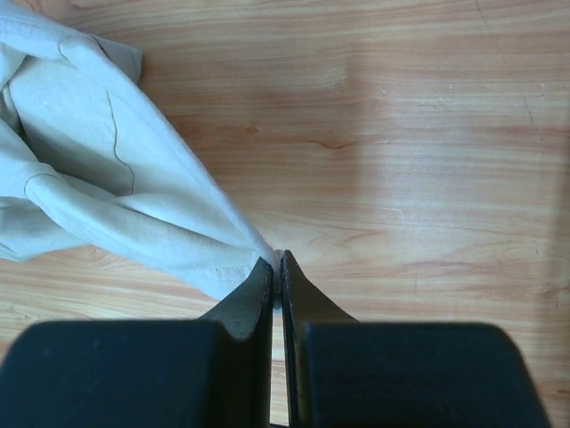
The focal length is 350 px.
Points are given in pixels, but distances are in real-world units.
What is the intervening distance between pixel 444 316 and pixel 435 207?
83 millimetres

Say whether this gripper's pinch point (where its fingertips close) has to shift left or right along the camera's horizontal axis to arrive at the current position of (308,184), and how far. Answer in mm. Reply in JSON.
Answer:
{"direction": "right", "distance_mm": 21}

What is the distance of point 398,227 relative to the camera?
0.797 feet

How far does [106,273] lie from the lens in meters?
0.310

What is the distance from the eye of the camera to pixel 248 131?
0.249m

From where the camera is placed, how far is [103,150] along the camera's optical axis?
24.3cm

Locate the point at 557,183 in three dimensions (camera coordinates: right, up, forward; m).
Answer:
(0.174, 0.018, 0.214)

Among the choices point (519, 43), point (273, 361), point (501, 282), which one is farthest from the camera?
point (501, 282)

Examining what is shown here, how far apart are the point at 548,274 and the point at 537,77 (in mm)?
127

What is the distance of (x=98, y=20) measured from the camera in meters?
0.253

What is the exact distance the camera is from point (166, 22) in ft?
0.796

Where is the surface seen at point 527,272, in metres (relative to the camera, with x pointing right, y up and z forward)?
(0.167, -0.041, 0.231)

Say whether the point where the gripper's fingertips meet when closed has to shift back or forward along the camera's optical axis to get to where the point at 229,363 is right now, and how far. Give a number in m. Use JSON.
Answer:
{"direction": "back", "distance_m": 0.111}

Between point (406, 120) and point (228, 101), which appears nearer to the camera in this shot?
point (406, 120)

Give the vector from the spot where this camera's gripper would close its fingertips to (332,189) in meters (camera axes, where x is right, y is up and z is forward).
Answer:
(0.038, 0.037, 0.097)

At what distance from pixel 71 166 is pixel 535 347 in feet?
1.183

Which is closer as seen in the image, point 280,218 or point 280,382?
point 280,382

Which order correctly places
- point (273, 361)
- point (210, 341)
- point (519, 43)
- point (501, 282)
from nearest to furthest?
point (210, 341)
point (273, 361)
point (519, 43)
point (501, 282)

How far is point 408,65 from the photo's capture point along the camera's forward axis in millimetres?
216

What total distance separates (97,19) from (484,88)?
0.274 m

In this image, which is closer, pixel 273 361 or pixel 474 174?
pixel 273 361

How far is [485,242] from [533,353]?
9.1 centimetres

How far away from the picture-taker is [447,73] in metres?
0.213

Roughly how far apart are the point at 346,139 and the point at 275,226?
82mm

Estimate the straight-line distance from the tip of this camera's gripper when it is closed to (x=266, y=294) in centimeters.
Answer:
5.2

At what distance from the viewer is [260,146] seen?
0.250 m

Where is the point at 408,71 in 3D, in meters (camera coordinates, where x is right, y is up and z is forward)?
(0.081, 0.089, 0.217)
